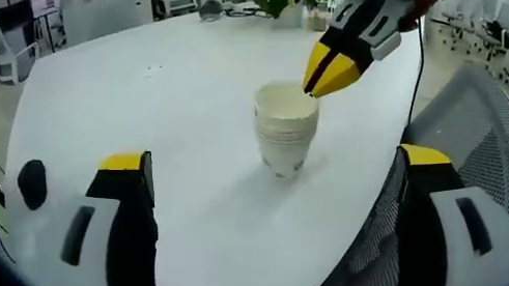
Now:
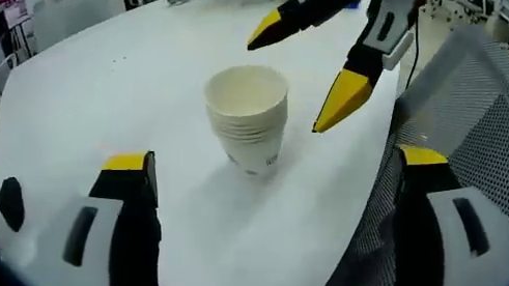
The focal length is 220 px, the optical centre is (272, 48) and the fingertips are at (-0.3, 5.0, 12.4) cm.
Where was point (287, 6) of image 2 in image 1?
[326, 37]
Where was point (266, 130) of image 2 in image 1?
[297, 139]
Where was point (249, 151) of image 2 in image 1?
[281, 155]
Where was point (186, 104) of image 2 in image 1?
[215, 116]
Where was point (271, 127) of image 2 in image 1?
[301, 138]
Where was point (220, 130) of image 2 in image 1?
[260, 133]
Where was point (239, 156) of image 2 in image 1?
[273, 159]
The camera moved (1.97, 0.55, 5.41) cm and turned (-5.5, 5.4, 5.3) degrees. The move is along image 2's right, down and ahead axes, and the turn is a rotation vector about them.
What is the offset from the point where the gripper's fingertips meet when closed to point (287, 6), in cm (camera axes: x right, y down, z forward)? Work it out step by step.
In image 1: (326, 37)
Lens distortion: too large to triangulate
Depth by eye ≈ 21.7 cm
Right of the camera = (x − centre x) × depth / focal length = (287 − 272) × 21.7 / 220 = 1.5 cm
Down from the camera = (y − centre y) × depth / focal length = (6 − 48) × 21.7 / 220 = -4.1 cm
Offset = (right, down, depth) − fingertips = (1.5, -4.1, 21.7) − (-0.3, 5.0, 12.4) = (1.8, -9.1, 9.3) cm
Would closing now pinch that exact spot? no
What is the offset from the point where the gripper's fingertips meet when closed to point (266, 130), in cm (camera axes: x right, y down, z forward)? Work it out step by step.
In image 1: (297, 139)
Lens distortion: too large to triangulate
Depth by eye ≈ 17.3 cm
Right of the camera ≈ -0.5 cm
Down from the camera ≈ 6.7 cm
Offset = (right, down, depth) − fingertips = (-0.5, 6.7, 17.3) − (-0.3, 5.0, 12.4) = (-0.2, 1.7, 4.9) cm
Would closing now pinch that exact spot? no
